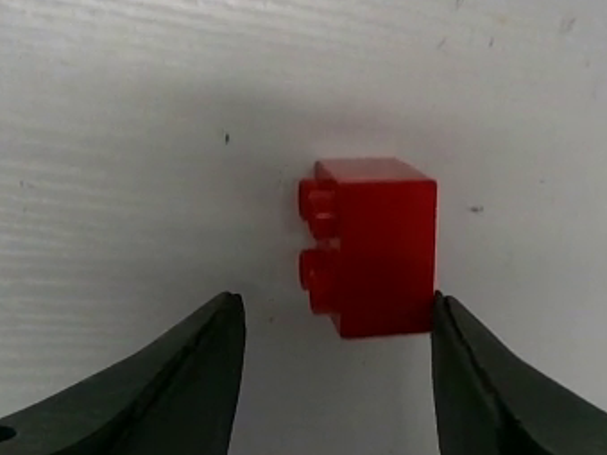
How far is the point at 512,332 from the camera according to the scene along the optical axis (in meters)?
0.179

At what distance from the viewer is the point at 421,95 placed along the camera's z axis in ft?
0.529

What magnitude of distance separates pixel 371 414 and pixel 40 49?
11.4 centimetres

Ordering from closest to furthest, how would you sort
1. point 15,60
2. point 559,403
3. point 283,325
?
point 559,403 → point 15,60 → point 283,325

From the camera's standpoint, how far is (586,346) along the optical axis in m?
0.183

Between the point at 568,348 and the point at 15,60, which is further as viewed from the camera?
the point at 568,348

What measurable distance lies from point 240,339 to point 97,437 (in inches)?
3.02

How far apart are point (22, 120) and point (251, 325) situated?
0.067 m

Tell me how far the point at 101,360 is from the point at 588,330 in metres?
0.124

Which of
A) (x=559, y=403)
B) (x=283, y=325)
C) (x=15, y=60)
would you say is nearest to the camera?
(x=559, y=403)

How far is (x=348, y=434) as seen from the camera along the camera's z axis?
0.584 feet

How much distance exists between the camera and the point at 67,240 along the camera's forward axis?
0.517 ft

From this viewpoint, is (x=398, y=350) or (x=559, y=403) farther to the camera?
(x=398, y=350)

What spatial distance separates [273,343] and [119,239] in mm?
43

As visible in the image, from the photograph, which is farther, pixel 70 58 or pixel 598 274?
pixel 598 274

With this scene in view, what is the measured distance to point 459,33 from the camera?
0.159 m

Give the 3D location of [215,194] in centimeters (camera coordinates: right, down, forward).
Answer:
(-1.9, -0.7, 16.0)

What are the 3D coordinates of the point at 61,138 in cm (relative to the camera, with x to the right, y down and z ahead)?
(-5.1, -1.9, 15.3)

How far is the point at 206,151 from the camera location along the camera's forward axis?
0.516 feet

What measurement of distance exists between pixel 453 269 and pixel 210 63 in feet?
0.248

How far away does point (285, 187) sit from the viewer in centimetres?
16.2

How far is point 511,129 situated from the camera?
166 mm

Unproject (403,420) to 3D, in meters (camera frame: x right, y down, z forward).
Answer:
(0.026, 0.050, 0.179)
